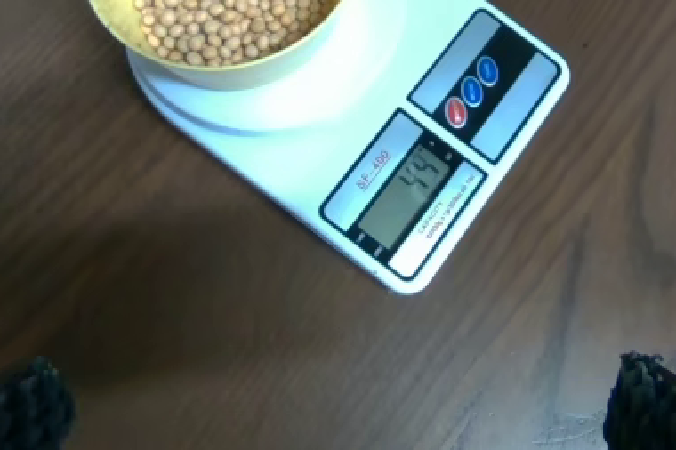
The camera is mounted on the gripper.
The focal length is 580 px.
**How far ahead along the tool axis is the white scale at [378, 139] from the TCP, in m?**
0.194

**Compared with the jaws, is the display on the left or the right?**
right

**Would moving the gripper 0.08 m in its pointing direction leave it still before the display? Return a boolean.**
True

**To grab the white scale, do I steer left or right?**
right

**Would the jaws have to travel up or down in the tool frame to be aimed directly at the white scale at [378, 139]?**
down

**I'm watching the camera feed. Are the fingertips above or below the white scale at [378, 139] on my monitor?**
Below

